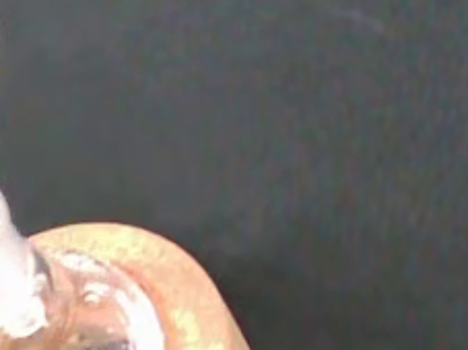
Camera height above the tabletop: 25.9 centimeters
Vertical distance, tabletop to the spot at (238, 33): 0.0 centimeters
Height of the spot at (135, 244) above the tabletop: 3.0 centimeters
